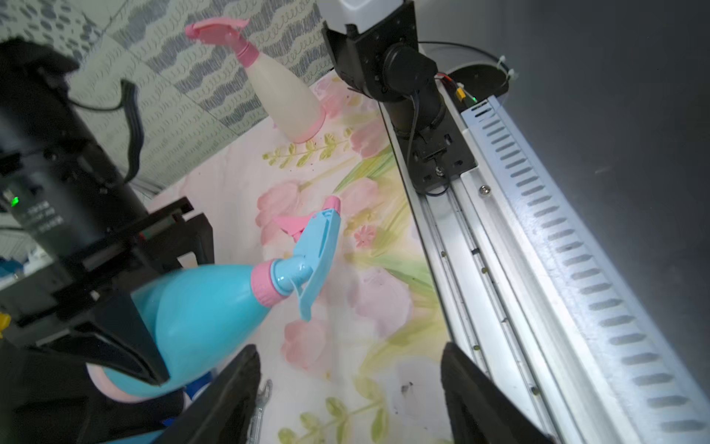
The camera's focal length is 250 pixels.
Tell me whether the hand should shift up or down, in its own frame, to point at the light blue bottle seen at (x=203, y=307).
down
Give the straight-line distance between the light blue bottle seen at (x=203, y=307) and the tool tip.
13.9 centimetres
